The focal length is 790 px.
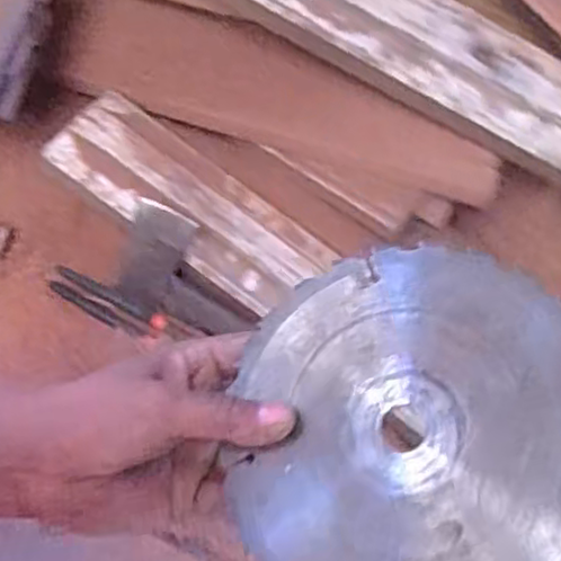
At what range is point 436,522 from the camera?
32.8 centimetres

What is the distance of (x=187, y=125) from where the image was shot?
965mm

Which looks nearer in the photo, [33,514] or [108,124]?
[33,514]

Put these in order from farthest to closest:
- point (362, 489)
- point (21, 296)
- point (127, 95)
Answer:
point (127, 95) → point (21, 296) → point (362, 489)

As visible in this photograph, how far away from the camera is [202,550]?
0.755 m

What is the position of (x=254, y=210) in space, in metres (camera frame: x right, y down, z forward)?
(-0.031, -0.081, 0.912)

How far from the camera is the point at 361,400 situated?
14.09 inches

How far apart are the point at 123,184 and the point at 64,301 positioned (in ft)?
0.469

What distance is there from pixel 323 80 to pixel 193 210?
205 mm

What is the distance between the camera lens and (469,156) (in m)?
0.877

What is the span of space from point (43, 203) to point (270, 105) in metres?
0.286

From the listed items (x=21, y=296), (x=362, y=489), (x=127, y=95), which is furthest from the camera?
(x=127, y=95)

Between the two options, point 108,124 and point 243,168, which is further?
point 243,168

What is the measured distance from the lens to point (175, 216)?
856 mm

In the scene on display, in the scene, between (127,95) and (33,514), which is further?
(127,95)

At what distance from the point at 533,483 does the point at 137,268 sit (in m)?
0.635

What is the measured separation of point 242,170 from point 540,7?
45.0 centimetres

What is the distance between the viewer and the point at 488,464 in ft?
1.087

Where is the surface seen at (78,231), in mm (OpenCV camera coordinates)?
(-232, -56, 901)

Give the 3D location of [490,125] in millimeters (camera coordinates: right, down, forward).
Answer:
(223, -165, 845)

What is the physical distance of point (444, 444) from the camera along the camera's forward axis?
0.341 meters

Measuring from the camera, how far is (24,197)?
894 millimetres

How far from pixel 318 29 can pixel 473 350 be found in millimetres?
572
